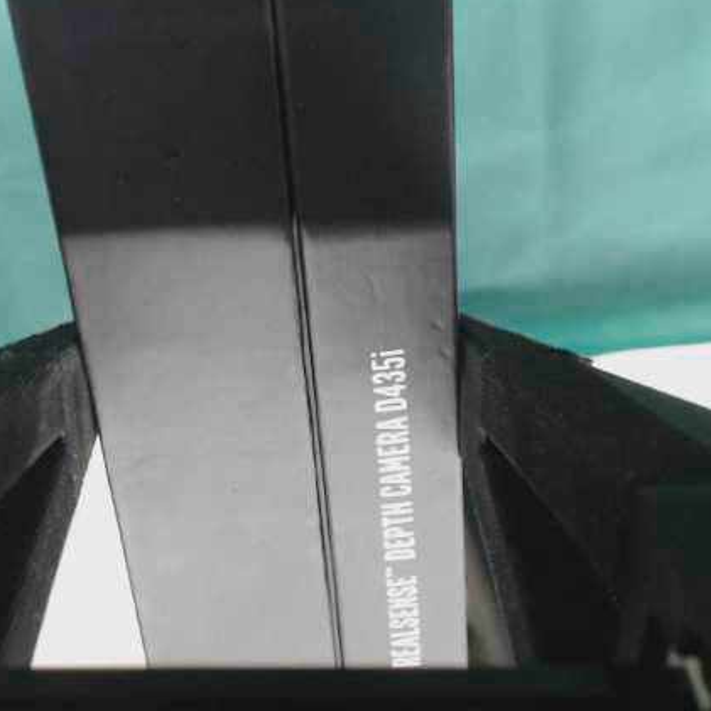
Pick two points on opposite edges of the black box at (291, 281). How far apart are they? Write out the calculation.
Physical span ~ 5.2 cm
Edge pixels: (71, 287), (453, 278)
Span in the image = sqrt((453 - 71)**2 + (287 - 278)**2) = 382 px
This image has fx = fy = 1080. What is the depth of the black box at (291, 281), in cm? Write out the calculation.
Distance = focal length * physical span / span in the image = 1080 * 5.2 / 382 = 14.7 cm
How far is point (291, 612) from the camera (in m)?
0.173
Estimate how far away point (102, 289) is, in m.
0.148
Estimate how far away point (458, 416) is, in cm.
16.0
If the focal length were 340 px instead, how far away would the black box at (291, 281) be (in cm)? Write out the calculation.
Distance = focal length * physical span / span in the image = 340 * 5.2 / 382 = 4.6 cm
